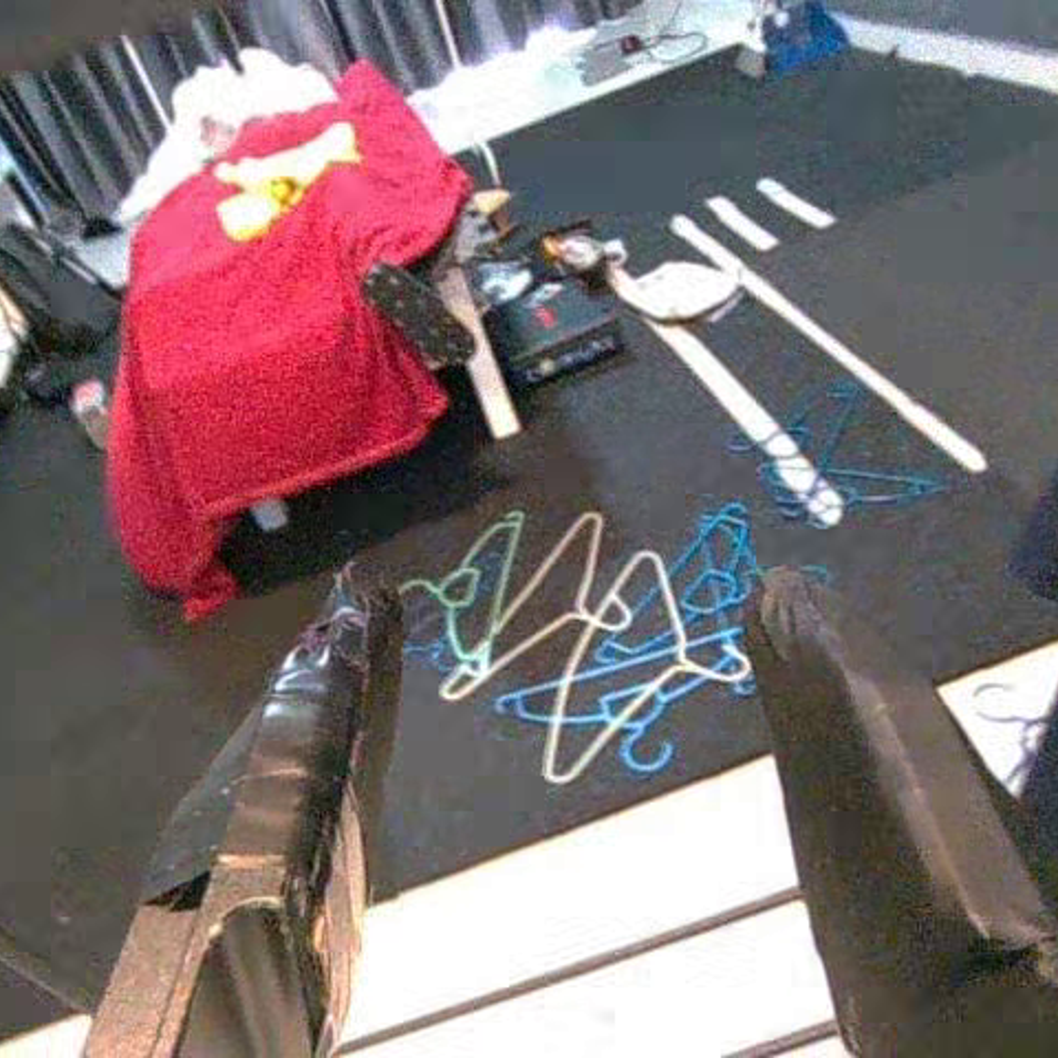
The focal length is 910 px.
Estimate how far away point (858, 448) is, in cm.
125.3
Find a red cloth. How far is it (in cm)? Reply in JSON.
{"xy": [263, 333], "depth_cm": 119.8}
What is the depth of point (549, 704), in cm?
107.8
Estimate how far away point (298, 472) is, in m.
1.256
